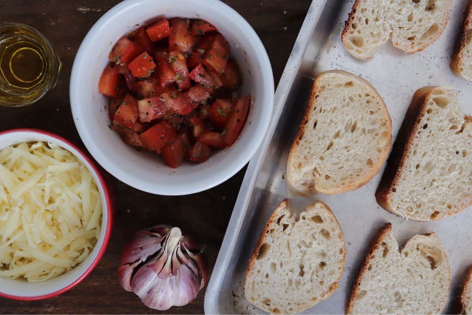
[request] What's the distance to the tomato salad in bowl at 174,89 from the camera position?
[reply] 36.5 centimeters
[request] Between the sliced bread at 339,136 and the chopped tomato at 236,120, what's closest to the camera?
[reply] the chopped tomato
[request] Depth to the garlic bulb at 163,267, please.
[reply] 39.9 centimeters
[request] Estimate the camera's range to the surface at 231,142.
[reply] 36.7 centimeters
[request] From the viewpoint of this shot, is the surface at 300,150 under 80 centimeters away?
[reply] yes
[request] Looking at this photo, what's the depth of the surface at 118,80?
[reply] 37.3 centimeters
[request] How far does the camera sit from the surface at 439,89?
[reply] 42.6 centimeters
